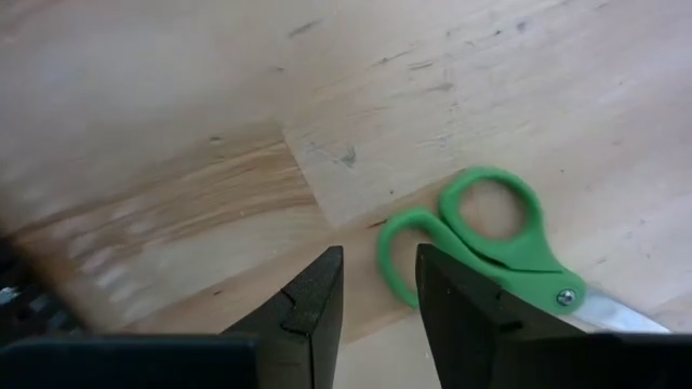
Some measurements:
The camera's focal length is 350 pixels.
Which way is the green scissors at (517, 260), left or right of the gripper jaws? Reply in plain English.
From the hand's current position, the green scissors at (517, 260) is to the right.
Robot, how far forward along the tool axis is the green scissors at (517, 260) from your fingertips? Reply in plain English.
The gripper's remaining advance to be level with the green scissors at (517, 260) is 0.008 meters.
